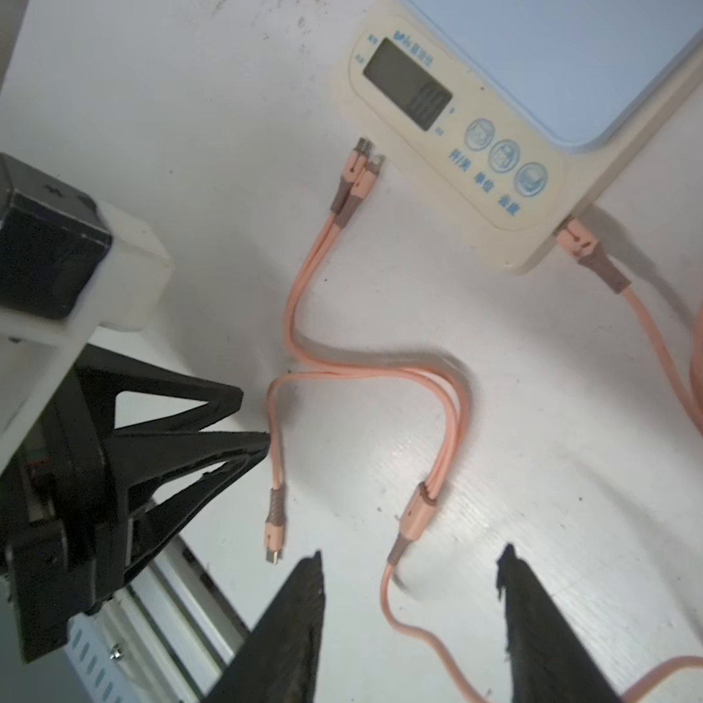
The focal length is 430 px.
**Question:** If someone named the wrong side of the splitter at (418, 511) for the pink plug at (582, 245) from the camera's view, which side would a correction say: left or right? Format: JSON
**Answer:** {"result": "right"}

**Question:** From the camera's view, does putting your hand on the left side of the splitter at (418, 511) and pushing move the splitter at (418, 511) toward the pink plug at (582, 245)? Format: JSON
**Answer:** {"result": "yes"}

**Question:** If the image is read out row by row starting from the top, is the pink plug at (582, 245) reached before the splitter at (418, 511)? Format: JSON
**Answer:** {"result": "yes"}

